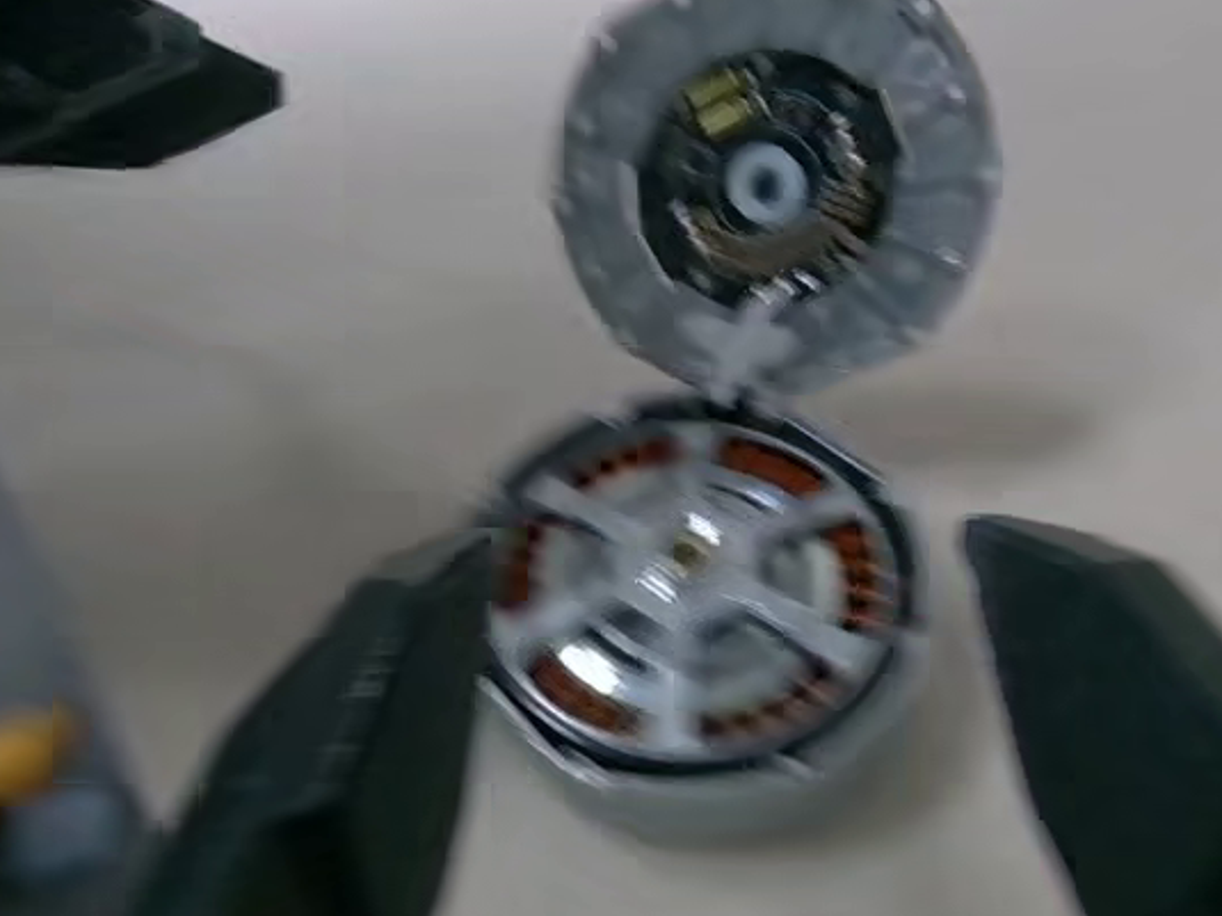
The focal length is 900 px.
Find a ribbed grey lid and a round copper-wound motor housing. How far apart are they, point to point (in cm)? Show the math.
Ribbed grey lid: at (770, 165), depth ≈ 18.7 cm
Round copper-wound motor housing: at (590, 706), depth ≈ 17.1 cm
Difference across the image ≈ 11.4 cm
Depth difference = 18.7 - 17.1 = 1.6 cm
Total distance = √(difference across the image² + depth difference²) = √(11.4² + 1.6²) = 11.5 cm
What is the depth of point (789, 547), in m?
0.188
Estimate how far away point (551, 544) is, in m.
0.193
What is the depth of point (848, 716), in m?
0.164
